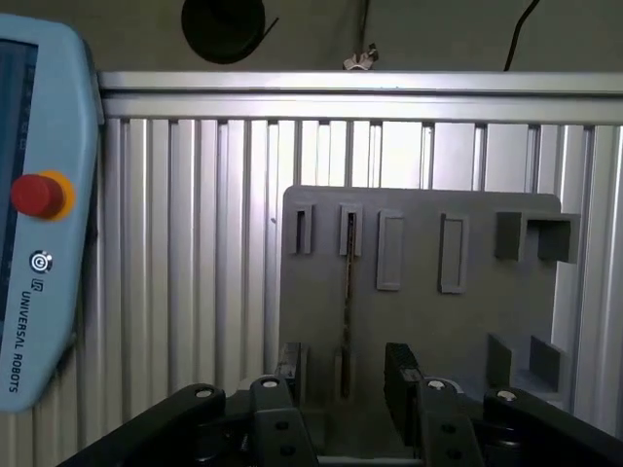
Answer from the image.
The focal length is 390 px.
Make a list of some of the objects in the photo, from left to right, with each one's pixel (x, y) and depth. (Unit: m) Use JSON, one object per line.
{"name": "black round object", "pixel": [219, 31], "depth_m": 1.071}
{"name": "gray plastic fixture plate", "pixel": [463, 279], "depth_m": 0.281}

